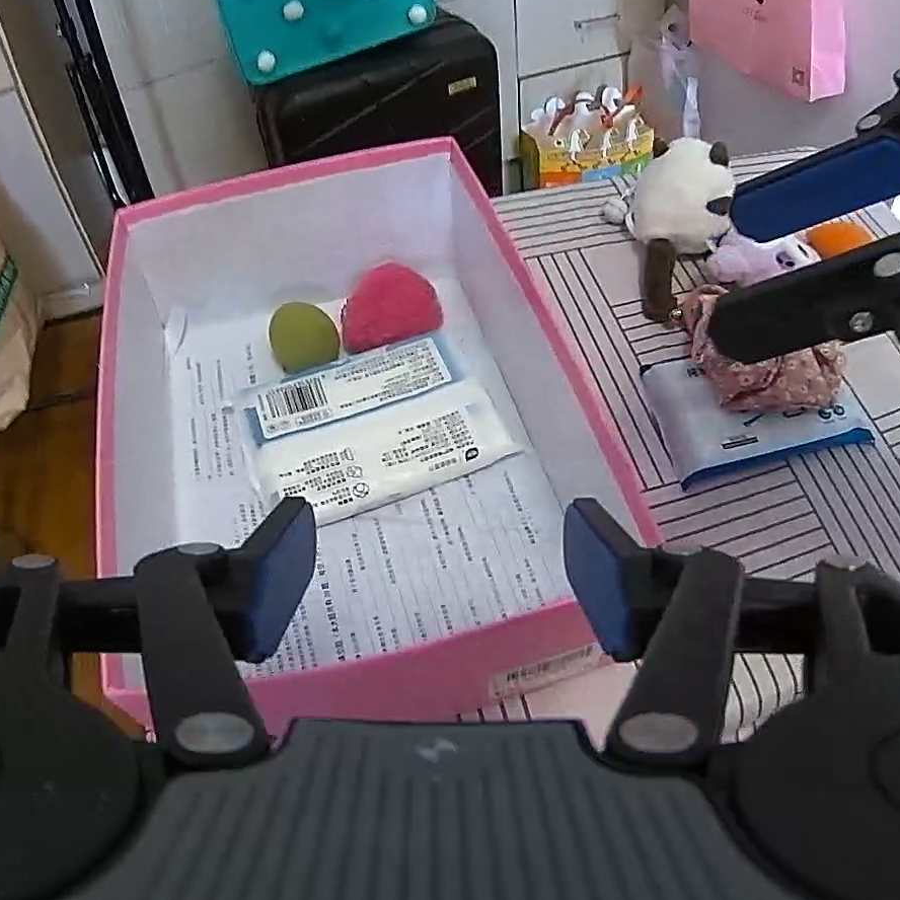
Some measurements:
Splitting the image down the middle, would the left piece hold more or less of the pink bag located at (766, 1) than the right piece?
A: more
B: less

B

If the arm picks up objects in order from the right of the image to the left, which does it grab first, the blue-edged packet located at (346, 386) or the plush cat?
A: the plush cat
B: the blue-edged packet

A

